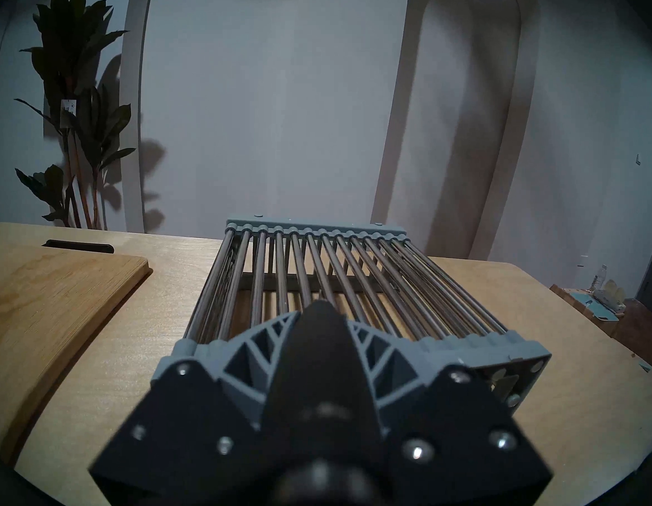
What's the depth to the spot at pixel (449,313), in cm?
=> About 17.7 centimetres
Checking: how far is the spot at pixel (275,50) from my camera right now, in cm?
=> About 124.3 centimetres
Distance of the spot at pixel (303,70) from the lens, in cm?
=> About 114.5 centimetres
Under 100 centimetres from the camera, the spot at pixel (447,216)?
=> No
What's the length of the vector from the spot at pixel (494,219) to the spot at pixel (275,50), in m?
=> About 1.560 metres
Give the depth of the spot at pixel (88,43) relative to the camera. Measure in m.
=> About 0.879 metres
